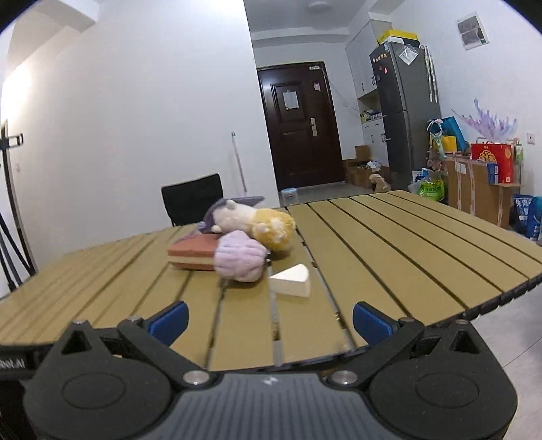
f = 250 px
**Question:** Someone named the side of the white wedge-shaped sponge at column 290, row 280 that the pink-and-cream layered sponge at column 191, row 255 is on and got it wrong. Which side did they name, right or left?
a) left
b) right
**Answer:** b

**Question:** Which direction, left or right as seen in the image, should the pink-and-cream layered sponge at column 191, row 255 be nudged to get it farther from the white wedge-shaped sponge at column 290, row 280?
a) left
b) right
**Answer:** a

